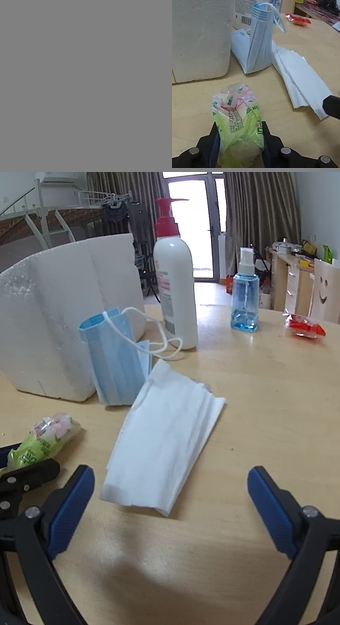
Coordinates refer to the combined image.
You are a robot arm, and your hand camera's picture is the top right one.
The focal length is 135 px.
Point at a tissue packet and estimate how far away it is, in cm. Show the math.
Location: (237, 120)
Edges: (218, 133), (262, 128)
Span in pixels = sqrt((262 - 218)^2 + (133 - 128)^2) = 44 px
Physical span: about 3.4 cm
Depth = focal length * physical span / span in pixels = 135 * 3.4 / 44 = 10.4 cm
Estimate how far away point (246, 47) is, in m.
0.172
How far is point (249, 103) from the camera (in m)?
0.114
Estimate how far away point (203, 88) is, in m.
0.161
